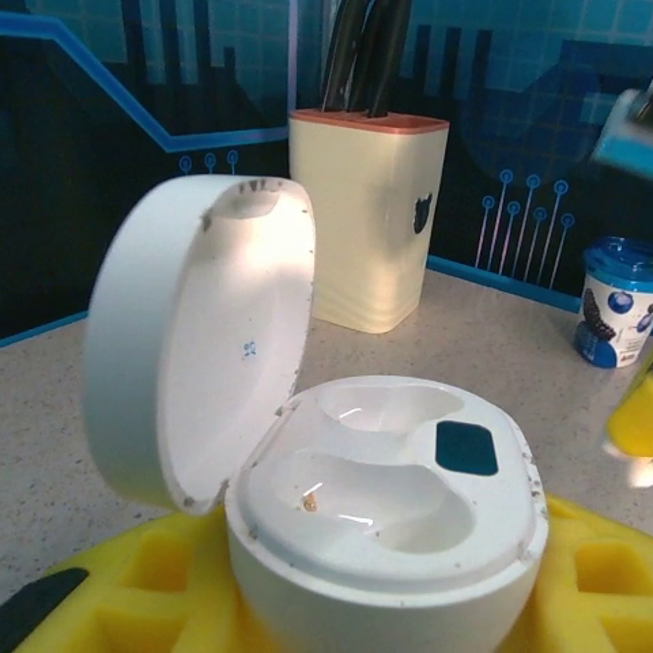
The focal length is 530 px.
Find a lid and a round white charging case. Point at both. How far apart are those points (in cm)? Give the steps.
Lid: at (199, 320), depth: about 6.9 cm
Round white charging case: at (384, 497), depth: about 5.9 cm
Offset in the image plane: about 3.1 cm
Depth offset = 6.9 - 5.9 = 1.0 cm
Straight-line distance = sqrt(offset in the image plane^2 + depth offset^2) = sqrt(3.1^2 + 1.0^2) = 3.3 cm
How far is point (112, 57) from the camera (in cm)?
50.8
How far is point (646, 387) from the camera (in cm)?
17.1
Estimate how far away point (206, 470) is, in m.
0.066
